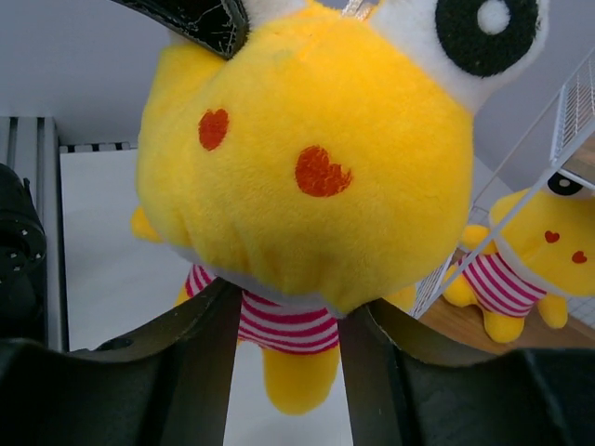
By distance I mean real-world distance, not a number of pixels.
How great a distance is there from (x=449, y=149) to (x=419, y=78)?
0.71 inches

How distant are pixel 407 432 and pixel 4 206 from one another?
0.866 ft

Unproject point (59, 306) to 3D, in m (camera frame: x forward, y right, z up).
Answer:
(0.323, -0.214, -0.072)

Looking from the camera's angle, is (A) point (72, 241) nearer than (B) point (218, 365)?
No

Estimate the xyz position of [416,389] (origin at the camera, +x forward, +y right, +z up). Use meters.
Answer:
(0.056, 0.018, -0.025)

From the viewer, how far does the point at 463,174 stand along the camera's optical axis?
90 mm

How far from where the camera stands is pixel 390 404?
2.76 inches

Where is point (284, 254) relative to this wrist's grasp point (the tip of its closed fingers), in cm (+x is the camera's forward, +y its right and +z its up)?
(-5.5, 0.0, 1.3)

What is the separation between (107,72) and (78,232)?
0.235 meters

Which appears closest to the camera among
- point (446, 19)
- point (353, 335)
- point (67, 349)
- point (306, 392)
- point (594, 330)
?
point (446, 19)

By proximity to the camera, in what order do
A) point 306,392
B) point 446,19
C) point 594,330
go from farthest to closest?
1. point 594,330
2. point 306,392
3. point 446,19

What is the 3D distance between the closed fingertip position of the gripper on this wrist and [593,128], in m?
0.187

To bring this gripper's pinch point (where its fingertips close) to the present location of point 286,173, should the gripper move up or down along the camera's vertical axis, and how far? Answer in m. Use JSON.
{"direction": "up", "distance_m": 0.033}

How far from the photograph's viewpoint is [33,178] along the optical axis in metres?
0.417

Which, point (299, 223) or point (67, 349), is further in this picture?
point (67, 349)

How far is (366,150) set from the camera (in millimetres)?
85

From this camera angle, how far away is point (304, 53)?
8.7 cm

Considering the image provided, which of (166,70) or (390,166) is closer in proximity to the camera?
(390,166)

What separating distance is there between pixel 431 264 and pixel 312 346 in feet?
0.208

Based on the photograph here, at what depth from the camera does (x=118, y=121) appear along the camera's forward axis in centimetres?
53.3

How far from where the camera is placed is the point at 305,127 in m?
0.085

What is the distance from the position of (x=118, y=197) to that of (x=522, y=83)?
0.683m

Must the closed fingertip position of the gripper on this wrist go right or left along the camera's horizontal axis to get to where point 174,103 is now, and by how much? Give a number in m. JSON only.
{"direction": "left", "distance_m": 0.032}

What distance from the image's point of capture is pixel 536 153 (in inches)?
25.12

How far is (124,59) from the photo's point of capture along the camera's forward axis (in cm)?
47.6

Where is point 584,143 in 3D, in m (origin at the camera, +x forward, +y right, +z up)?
(0.225, 0.179, 0.052)

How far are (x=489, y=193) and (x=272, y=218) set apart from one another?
2.120ft
